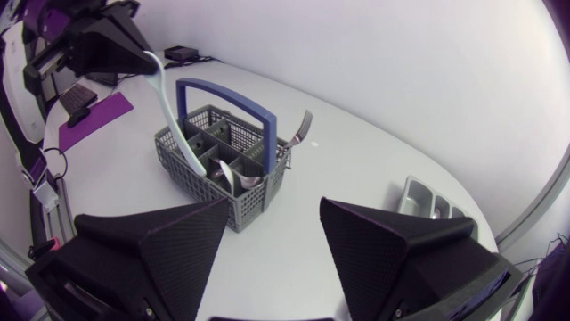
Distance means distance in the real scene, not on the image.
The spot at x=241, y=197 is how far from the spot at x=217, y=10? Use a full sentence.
The actual distance between the spot at x=217, y=10 and the spot at x=241, y=197 is close to 39.8 in.

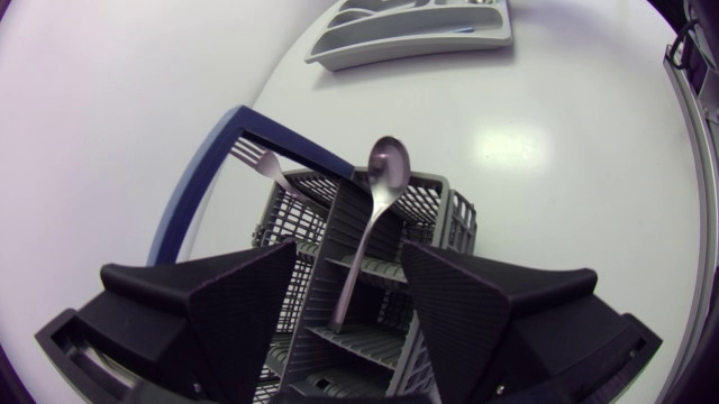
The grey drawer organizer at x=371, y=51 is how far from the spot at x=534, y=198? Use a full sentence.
The actual distance between the spot at x=534, y=198 and the grey drawer organizer at x=371, y=51 is close to 12.5 in.

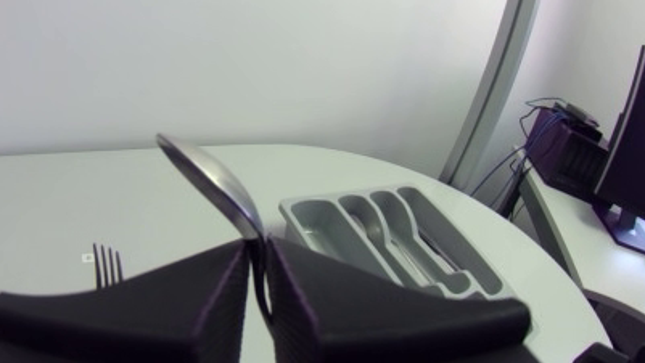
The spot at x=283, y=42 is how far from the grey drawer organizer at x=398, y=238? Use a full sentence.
The actual distance between the grey drawer organizer at x=398, y=238 and the spot at x=283, y=42 is close to 16.6 in.

